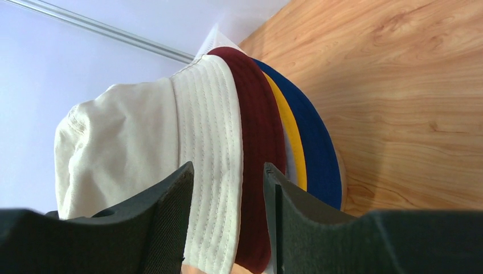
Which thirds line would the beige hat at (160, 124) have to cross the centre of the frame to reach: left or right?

right

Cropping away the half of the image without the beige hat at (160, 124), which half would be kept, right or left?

left

